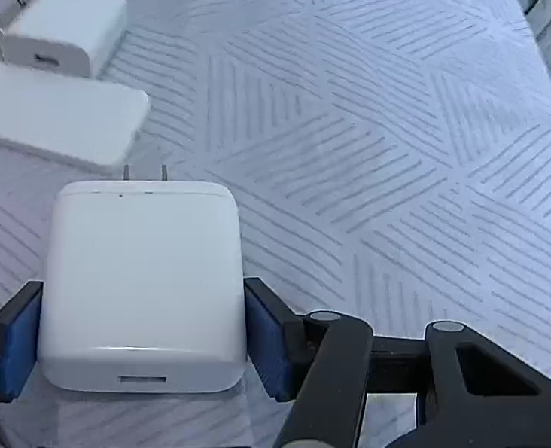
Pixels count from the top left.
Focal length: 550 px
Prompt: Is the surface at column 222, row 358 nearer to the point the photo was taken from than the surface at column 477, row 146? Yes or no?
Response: yes

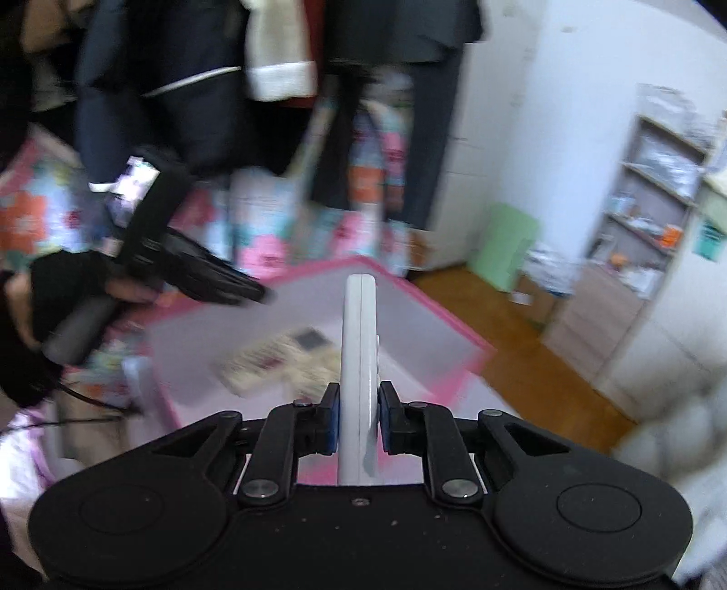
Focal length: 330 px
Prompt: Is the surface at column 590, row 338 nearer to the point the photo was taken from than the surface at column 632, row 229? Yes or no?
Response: no

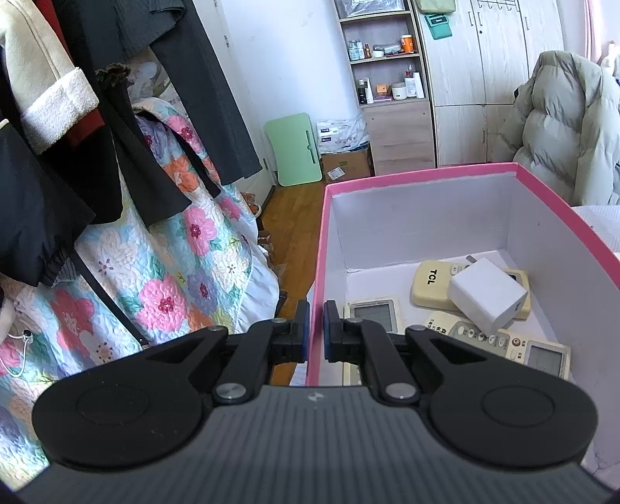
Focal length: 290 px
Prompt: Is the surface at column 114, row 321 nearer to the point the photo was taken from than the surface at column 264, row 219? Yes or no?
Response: yes

